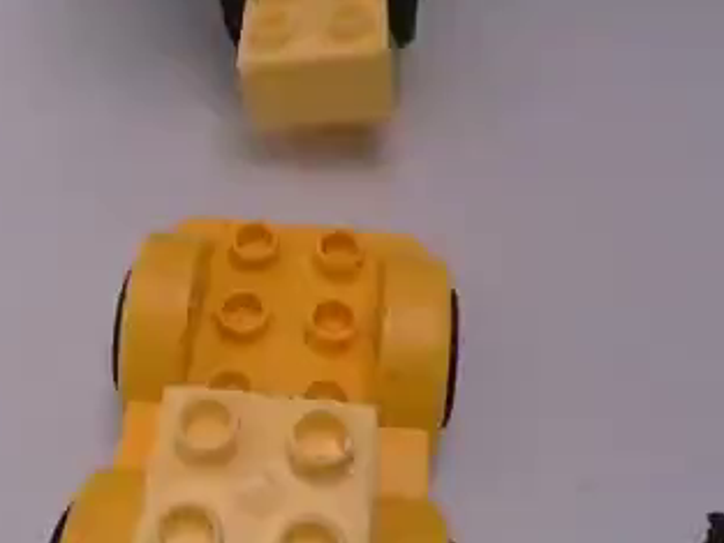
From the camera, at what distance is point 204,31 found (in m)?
0.244

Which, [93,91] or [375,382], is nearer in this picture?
[375,382]

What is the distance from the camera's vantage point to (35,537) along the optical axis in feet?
0.518

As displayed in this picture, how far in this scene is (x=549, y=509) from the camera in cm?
17.0

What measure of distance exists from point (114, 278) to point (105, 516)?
2.97 inches

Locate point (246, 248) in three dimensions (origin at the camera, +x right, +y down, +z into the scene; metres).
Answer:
(-0.022, -0.005, 0.171)

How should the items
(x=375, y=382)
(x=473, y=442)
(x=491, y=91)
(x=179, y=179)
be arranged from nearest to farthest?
1. (x=375, y=382)
2. (x=473, y=442)
3. (x=179, y=179)
4. (x=491, y=91)

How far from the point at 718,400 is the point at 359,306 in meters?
0.077

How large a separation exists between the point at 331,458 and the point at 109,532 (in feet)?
0.108

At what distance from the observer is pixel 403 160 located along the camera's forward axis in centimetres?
21.9

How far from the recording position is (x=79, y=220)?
20.1cm

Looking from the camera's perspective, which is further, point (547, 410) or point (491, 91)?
point (491, 91)

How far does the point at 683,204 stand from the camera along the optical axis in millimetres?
217

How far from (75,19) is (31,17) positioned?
1.3cm

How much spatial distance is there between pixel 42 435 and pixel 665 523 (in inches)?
4.59

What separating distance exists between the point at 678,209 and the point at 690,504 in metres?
0.073

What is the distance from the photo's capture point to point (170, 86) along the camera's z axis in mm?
229

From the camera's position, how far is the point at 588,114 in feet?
0.765

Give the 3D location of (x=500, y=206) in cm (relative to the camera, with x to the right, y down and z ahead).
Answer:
(3.1, -1.5, 21.3)

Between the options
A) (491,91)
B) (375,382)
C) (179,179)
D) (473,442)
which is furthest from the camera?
(491,91)

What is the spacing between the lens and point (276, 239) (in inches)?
6.71

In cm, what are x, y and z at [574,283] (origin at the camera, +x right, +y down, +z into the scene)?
(4.5, 0.2, 20.2)

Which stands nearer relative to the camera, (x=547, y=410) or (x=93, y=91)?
(x=547, y=410)
